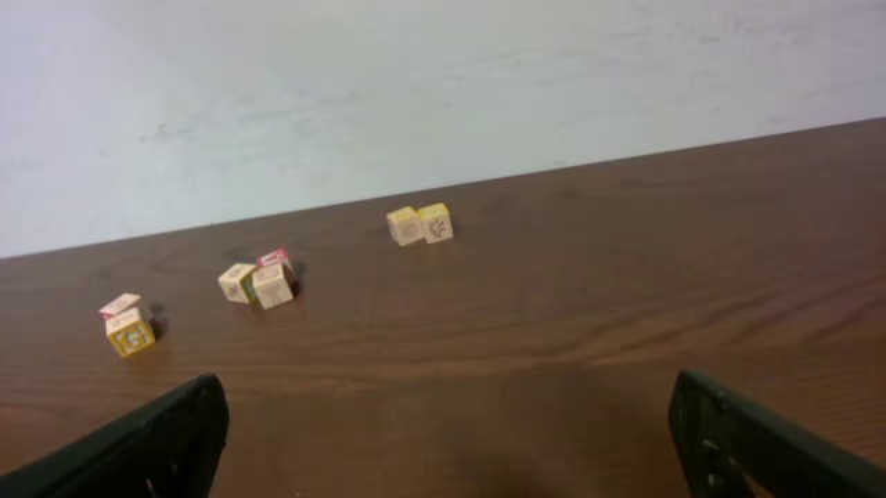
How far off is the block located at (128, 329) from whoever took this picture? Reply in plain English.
Its depth is about 41.5 cm.
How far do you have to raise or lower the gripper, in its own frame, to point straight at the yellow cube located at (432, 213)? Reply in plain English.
It's 9.9 cm down.
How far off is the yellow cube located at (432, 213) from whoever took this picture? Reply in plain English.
Its depth is about 48.8 cm.
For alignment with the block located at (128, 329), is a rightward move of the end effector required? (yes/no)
No.
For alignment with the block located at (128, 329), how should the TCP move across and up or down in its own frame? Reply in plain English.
Shift 29.2 cm left and 17.1 cm down.
